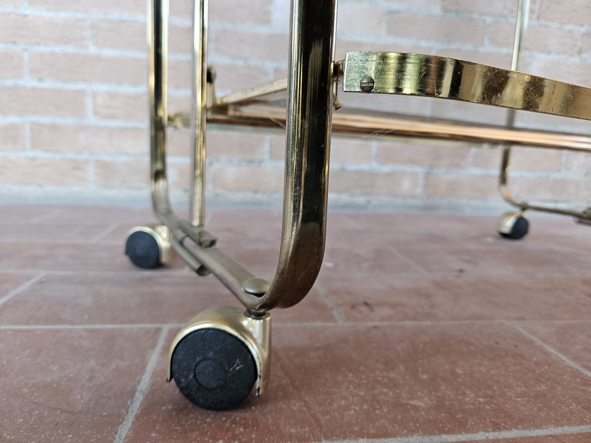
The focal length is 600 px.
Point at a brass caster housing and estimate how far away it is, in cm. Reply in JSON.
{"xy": [221, 357], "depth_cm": 27.8}
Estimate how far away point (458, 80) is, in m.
0.234
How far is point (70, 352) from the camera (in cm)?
32.6
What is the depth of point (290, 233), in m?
0.257
